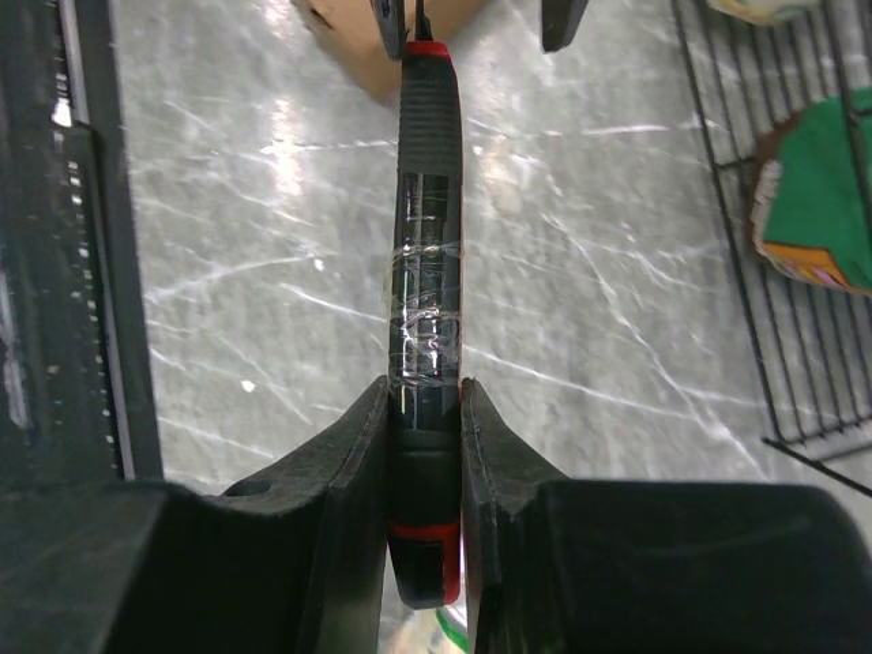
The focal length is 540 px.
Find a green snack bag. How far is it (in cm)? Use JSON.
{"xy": [810, 221], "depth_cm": 31.1}
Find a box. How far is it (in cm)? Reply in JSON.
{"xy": [344, 26], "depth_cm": 30.2}
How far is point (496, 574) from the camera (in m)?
0.046
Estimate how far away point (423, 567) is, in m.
0.120
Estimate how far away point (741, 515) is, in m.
0.033
